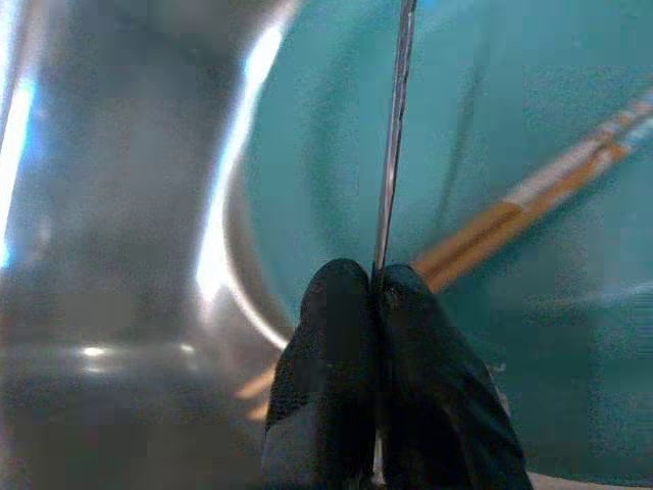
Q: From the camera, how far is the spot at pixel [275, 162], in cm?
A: 17.1 cm
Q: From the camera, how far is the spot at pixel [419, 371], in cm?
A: 6.2 cm
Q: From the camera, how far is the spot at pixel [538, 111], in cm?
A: 14.2 cm
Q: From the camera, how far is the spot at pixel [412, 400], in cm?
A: 6.1 cm
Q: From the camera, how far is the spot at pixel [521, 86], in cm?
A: 14.7 cm
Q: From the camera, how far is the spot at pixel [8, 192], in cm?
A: 24.1 cm
